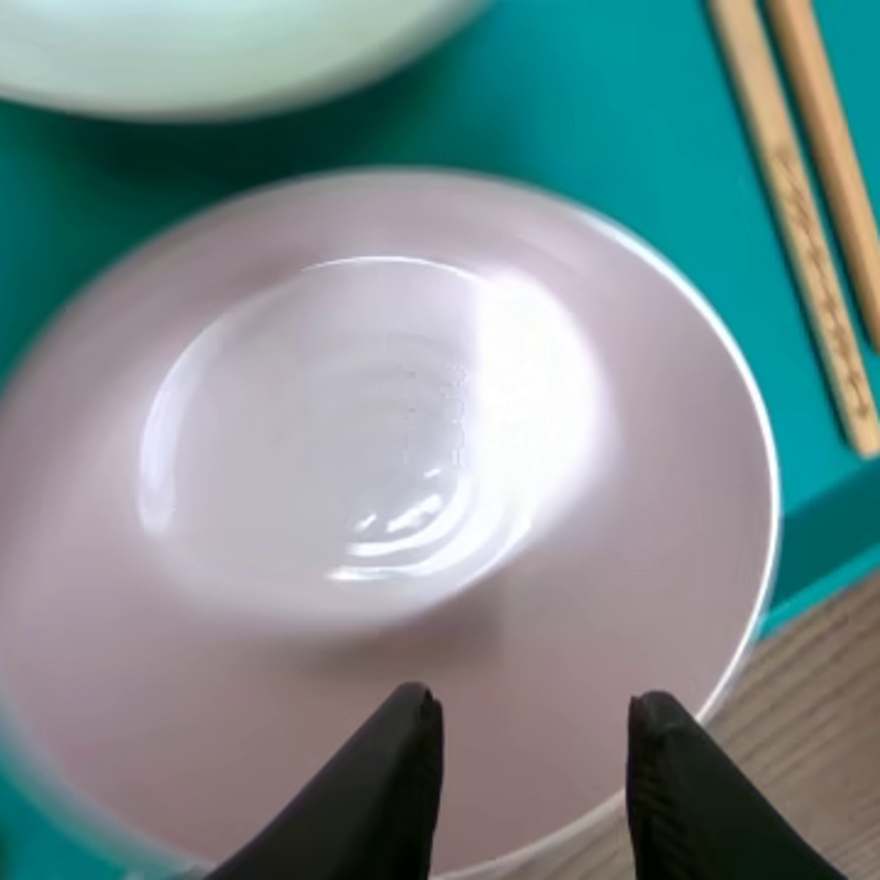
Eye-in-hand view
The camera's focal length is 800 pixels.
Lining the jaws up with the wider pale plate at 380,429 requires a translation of 2.9 cm to the left and 0.8 cm up.
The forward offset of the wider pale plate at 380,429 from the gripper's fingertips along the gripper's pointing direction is 6.5 cm.
